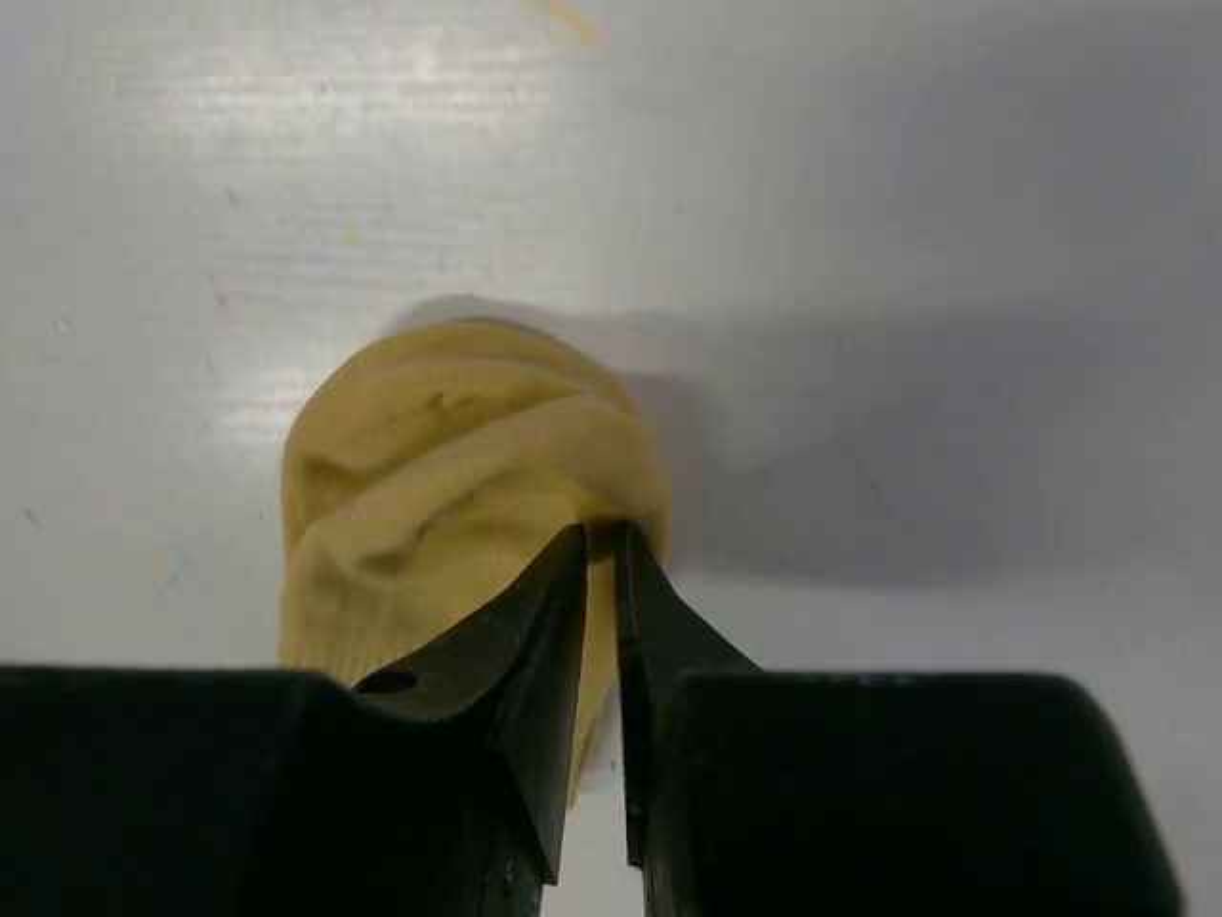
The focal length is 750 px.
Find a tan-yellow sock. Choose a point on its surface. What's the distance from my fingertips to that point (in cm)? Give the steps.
Where the fingertips would meet: at (599, 548), depth ≈ 14.9 cm
Tan-yellow sock: at (461, 440), depth ≈ 14.5 cm
Forward = object depth - fingertip depth = 14.5 - 14.9 = -0.4 cm
Right of the fingertips ≈ -2.7 cm
Down from the fingertips ≈ -2.1 cm
Straight-line distance = √(forward² + right² + down²) = √((-0.4)² + (-2.7)² + (-2.1)²) = 3.4 cm
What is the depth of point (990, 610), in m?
0.16
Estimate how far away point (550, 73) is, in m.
0.13
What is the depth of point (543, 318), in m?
0.14
